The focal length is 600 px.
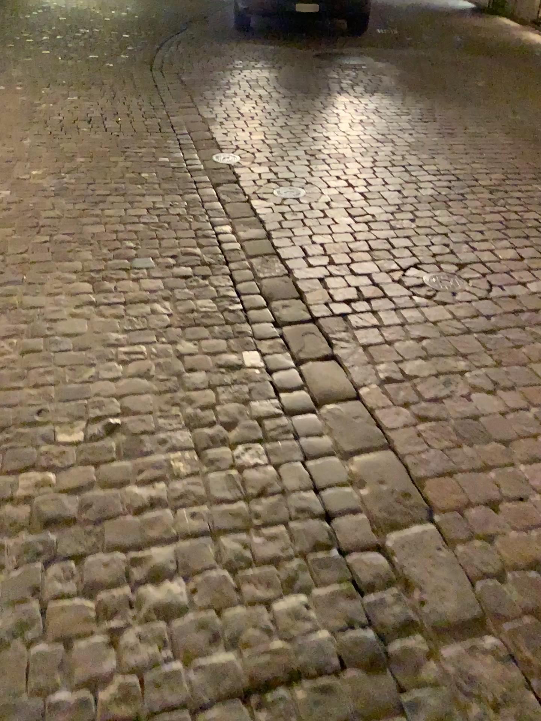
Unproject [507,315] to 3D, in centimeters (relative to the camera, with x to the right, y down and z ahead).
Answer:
(96, -15, 241)

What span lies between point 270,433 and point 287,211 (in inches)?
70.9

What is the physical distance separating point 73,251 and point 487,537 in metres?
2.14

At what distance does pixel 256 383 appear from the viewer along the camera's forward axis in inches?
79.4

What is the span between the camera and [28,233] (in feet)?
9.50

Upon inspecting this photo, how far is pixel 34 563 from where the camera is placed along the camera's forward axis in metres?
1.39

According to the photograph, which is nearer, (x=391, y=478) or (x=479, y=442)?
(x=391, y=478)

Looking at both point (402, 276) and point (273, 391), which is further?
point (402, 276)

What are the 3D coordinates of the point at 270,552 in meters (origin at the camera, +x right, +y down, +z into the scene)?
(0.00, 0.48, 1.45)

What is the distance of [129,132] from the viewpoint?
4.42 metres

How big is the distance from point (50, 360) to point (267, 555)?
3.47ft

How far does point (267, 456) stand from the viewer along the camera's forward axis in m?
1.73

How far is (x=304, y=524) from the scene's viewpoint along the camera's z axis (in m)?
1.53

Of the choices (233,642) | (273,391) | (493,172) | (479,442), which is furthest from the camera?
(493,172)

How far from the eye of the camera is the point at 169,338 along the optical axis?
7.23 ft

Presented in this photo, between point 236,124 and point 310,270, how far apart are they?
2.49 m

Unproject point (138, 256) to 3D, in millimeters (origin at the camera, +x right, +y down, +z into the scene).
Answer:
(-605, -444, 2758)

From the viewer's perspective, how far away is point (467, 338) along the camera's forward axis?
2.27m

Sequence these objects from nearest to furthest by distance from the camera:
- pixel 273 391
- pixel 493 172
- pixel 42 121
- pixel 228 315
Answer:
pixel 273 391 → pixel 228 315 → pixel 493 172 → pixel 42 121

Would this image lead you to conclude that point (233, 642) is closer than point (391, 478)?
Yes

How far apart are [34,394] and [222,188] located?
2.05 meters

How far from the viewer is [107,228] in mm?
3002

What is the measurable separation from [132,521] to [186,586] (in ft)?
0.77
